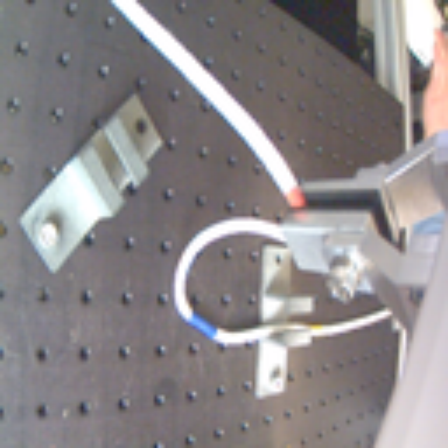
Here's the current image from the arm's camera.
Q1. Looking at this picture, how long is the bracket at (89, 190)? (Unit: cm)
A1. It's 8.7 centimetres long.

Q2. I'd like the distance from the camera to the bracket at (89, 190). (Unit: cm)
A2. I'd estimate 19.2 centimetres.

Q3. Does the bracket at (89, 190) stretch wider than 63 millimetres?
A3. No.

